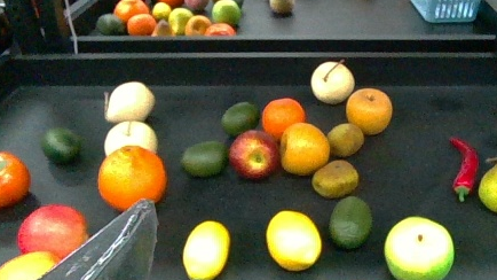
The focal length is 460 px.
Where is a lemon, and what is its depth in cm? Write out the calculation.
Pixel: (292, 239)
Endpoints: (294, 211), (294, 271)
Size in the image = 271 − 211 = 60 px
Real size ≈ 7.5 cm
Depth = focal length × real size / size in the image = 460 × 7.5 / 60 = 57.5 cm
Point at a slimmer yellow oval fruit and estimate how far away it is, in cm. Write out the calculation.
Pixel: (206, 251)
Endpoints: (182, 252), (229, 252)
Size in the image = 229 − 182 = 47 px
Real size ≈ 5.8 cm
Depth = focal length × real size / size in the image = 460 × 5.8 / 47 = 56.8 cm
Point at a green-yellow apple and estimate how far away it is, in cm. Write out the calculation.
Pixel: (418, 251)
Endpoints: (388, 232), (448, 272)
Size in the image = √((448 − 388)² + (272 − 232)²) = 72 px
Real size ≈ 8.3 cm
Depth = focal length × real size / size in the image = 460 × 8.3 / 72 = 53.0 cm
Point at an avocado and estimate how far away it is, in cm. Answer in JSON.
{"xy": [349, 222], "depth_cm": 60.6}
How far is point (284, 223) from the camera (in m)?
0.588
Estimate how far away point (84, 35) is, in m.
1.284
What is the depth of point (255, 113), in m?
0.859
